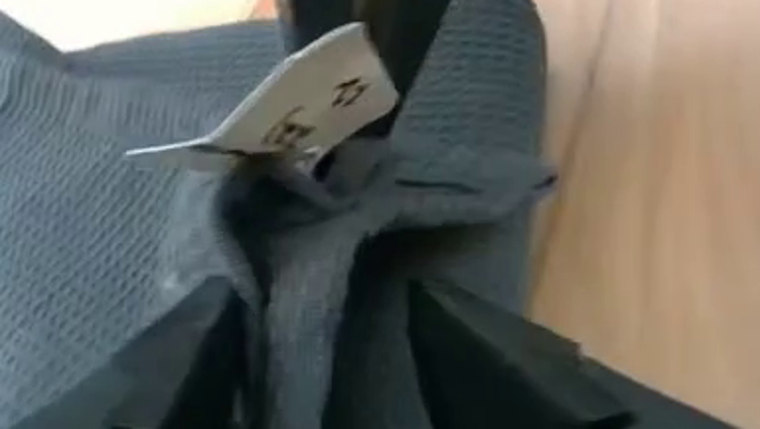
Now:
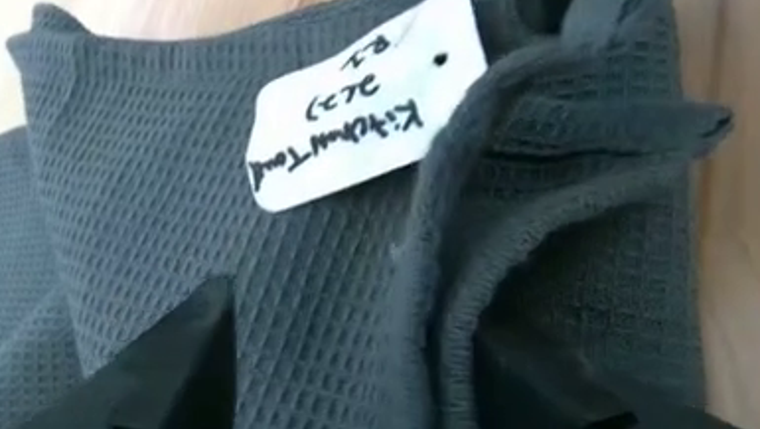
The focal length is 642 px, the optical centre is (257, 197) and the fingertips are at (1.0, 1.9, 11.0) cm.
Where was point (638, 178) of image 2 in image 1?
[480, 208]
